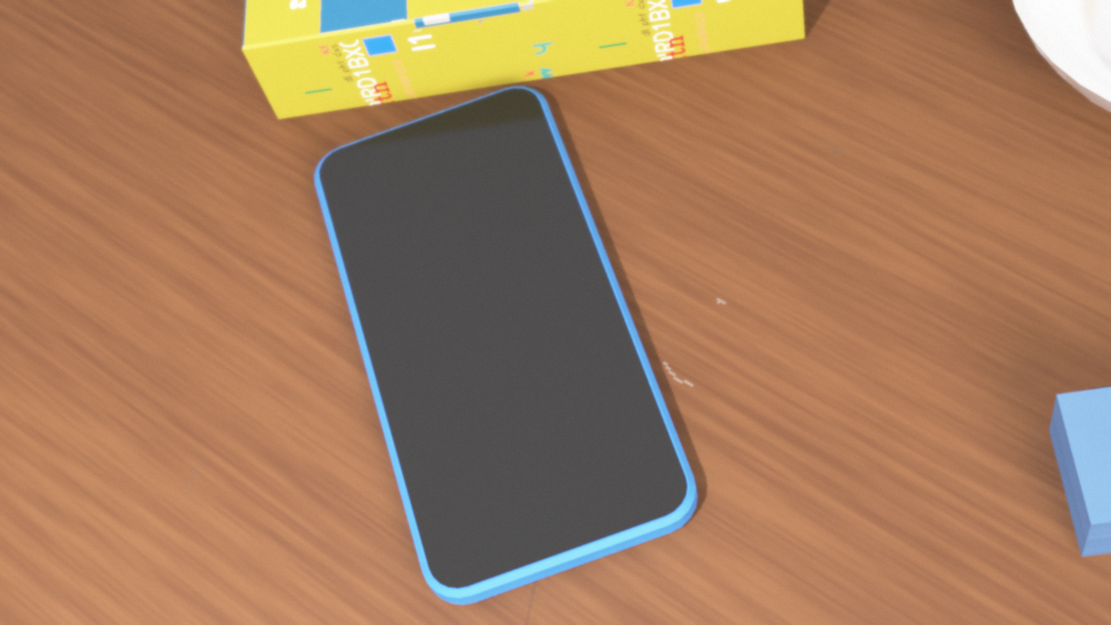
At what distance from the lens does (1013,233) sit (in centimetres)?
45.0

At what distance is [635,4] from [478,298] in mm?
100

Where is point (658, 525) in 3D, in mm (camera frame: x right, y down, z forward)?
(27, 55, 416)

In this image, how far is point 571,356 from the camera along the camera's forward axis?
0.44m

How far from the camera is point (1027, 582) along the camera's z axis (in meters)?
0.40

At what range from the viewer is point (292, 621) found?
42.8cm

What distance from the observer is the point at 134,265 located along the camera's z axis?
49.7 centimetres

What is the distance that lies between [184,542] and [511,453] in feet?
0.31

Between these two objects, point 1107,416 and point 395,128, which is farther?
point 395,128

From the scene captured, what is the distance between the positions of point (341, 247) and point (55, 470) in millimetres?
104

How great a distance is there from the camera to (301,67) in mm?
494

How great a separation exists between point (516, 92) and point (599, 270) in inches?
2.82

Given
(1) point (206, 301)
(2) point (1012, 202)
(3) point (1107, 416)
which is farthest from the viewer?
(1) point (206, 301)

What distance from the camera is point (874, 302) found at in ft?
1.46

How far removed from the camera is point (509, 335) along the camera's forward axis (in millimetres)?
451

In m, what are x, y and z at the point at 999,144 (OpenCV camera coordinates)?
(0.128, -0.049, 0.465)

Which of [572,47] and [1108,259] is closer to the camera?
[1108,259]
